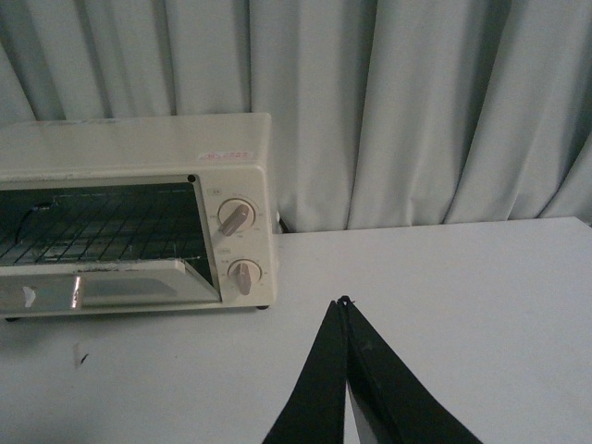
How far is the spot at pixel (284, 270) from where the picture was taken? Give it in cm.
About 53.6 centimeters.
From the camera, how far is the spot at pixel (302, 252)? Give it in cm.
About 57.7 centimeters.
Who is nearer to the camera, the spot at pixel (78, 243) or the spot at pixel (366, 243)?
The spot at pixel (78, 243).
